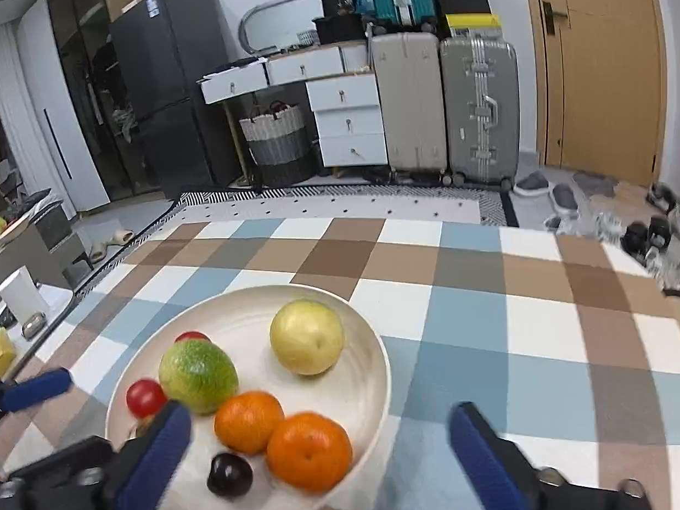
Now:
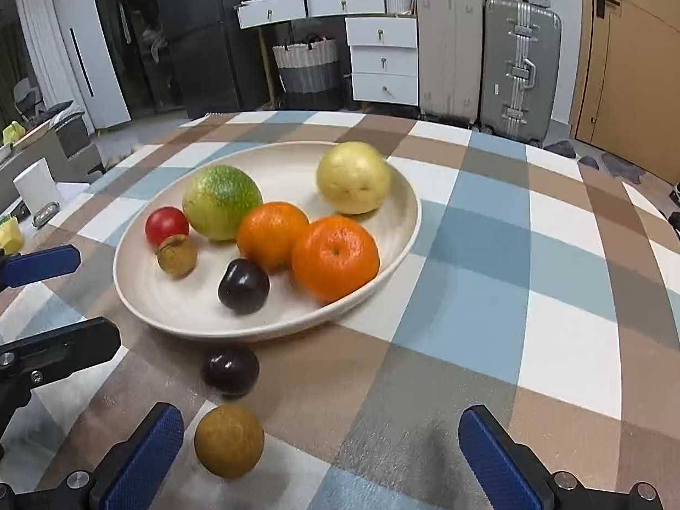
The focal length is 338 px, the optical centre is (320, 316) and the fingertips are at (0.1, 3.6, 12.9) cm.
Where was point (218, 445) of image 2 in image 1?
out of view
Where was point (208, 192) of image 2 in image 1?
[182, 376]
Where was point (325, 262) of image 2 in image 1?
[299, 467]
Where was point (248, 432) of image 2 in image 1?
out of view
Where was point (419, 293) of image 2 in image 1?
[396, 461]
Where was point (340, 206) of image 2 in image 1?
[300, 369]
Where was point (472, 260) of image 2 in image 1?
[449, 410]
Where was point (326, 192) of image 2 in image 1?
[284, 360]
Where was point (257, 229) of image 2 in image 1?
[232, 424]
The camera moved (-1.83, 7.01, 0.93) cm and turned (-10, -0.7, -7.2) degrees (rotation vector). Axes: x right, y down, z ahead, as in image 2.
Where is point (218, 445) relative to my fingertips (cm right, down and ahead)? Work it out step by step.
In image 1: out of view, so can't triangulate
Depth ≈ 11.6 cm
Right of the camera ≈ -3.8 cm
Down from the camera ≈ 4.8 cm
Offset = (right, down, depth) - fingertips = (-3.8, 4.8, 11.6) - (0.1, 3.6, 12.9) = (-3.9, 1.2, -1.3) cm
Between the fingers? maybe
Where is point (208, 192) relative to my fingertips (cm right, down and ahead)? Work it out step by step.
In image 1: (182, 376)
Lens distortion: too large to triangulate
Depth ≈ 19.7 cm
Right of the camera ≈ -7.1 cm
Down from the camera ≈ -7.9 cm
Offset = (right, down, depth) - fingertips = (-7.1, -7.9, 19.7) - (0.1, 3.6, 12.9) = (-7.2, -11.5, 6.8) cm
Between the fingers? no
